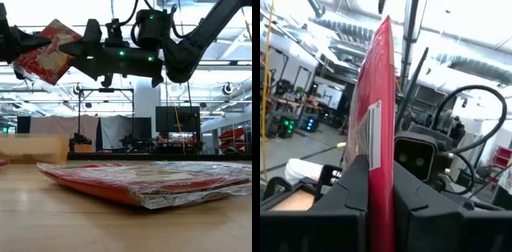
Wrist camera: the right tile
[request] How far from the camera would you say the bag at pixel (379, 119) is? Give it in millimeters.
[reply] about 87 mm
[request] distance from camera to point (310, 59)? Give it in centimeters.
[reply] about 532.8 cm
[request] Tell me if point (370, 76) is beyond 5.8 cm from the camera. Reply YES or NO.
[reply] YES
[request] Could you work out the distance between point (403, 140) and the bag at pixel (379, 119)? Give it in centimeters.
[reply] about 18.0 cm
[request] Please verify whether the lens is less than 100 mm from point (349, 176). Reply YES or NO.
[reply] YES
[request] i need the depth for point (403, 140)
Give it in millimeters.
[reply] about 265 mm
